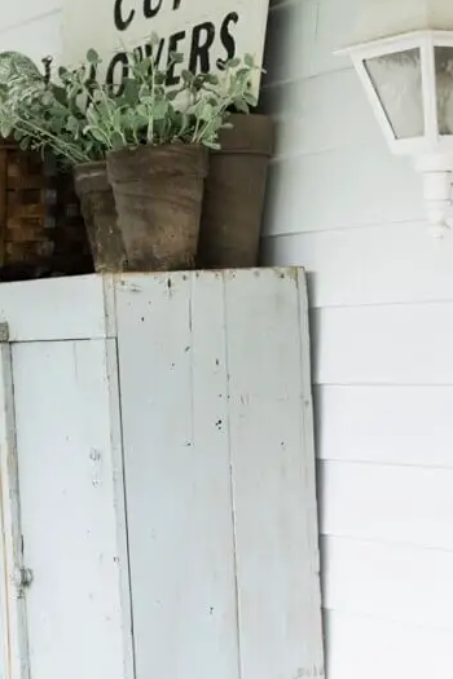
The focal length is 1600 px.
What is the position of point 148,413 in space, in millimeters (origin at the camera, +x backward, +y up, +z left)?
(-2562, -117, 125)

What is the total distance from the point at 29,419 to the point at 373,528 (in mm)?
606

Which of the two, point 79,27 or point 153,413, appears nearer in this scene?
point 153,413

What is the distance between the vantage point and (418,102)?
7.34 feet

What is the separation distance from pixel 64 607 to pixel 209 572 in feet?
0.83

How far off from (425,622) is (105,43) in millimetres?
1322

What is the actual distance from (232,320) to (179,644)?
1.77 ft

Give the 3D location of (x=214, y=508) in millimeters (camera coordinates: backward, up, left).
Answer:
(-2630, -278, 20)

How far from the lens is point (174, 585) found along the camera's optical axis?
2.57 m

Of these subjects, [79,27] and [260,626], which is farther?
[79,27]

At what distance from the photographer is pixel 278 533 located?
2697mm

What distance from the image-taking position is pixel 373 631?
2653mm

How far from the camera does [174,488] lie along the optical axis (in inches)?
102

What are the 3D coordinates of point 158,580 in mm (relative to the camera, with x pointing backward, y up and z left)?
(-2558, -386, 108)

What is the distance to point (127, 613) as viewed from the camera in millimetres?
2522

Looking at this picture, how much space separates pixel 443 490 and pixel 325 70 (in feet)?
2.40

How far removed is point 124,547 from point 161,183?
582mm

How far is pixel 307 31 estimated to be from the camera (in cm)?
277

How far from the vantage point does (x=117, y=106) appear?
2655 mm

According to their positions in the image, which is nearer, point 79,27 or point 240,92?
point 240,92

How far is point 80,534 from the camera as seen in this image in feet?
8.53
